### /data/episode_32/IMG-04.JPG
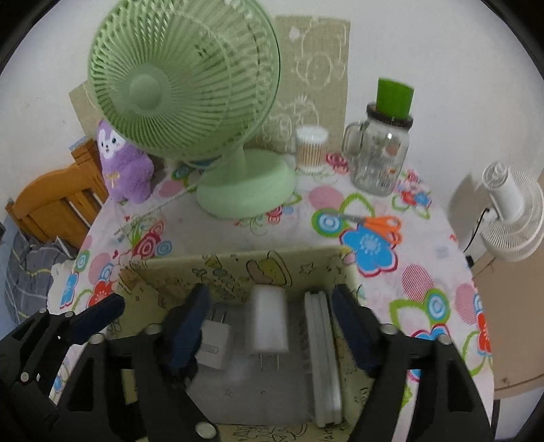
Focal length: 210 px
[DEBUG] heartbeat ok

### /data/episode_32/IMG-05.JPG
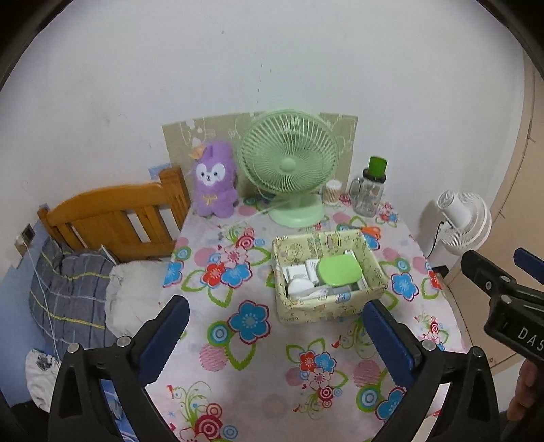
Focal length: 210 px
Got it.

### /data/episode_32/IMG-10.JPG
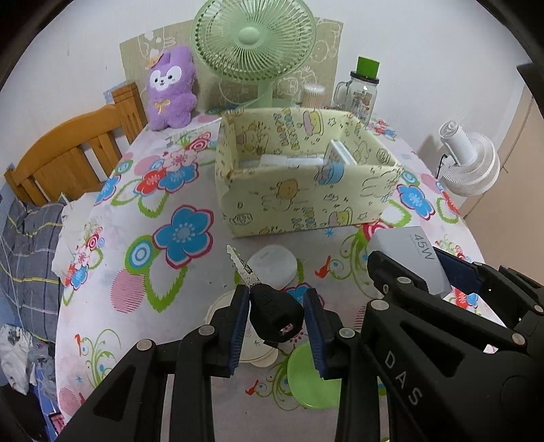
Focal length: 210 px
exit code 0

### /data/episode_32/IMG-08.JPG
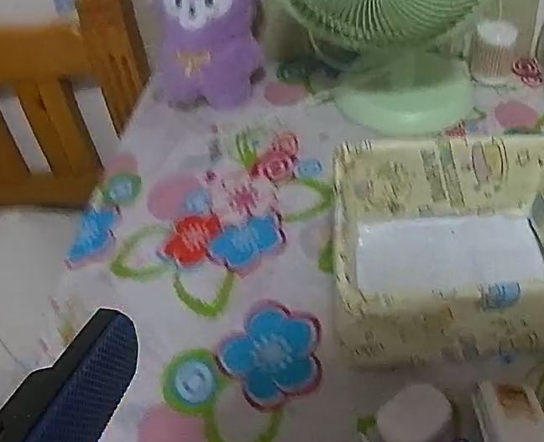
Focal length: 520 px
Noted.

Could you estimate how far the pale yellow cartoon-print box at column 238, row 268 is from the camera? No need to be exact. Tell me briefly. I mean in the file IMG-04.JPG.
Around 6 in.
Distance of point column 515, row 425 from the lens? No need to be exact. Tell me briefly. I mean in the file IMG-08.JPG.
12 in, roughly.
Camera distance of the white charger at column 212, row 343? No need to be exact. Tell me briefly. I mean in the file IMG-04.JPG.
7 in.
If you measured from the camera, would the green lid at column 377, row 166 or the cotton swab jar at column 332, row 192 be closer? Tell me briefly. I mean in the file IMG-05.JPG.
I'd say the green lid.
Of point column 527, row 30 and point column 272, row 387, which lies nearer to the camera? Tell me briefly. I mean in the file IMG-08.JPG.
Point column 272, row 387 is in front.
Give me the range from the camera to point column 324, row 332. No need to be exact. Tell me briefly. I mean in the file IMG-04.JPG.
Close to 6 in.
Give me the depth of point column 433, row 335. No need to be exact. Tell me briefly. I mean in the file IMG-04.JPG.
It's roughly 7 in from the lens.
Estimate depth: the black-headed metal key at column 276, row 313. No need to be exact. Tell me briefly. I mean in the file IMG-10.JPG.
4 in, roughly.
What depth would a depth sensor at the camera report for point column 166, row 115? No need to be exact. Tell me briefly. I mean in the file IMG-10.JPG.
It's about 15 in away.
